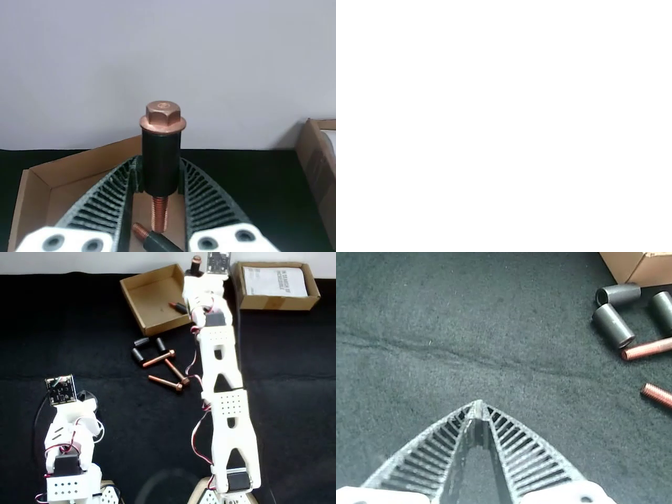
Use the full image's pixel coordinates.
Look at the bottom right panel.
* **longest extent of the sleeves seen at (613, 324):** 0.035 metres.
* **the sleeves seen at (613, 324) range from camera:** 0.214 metres.
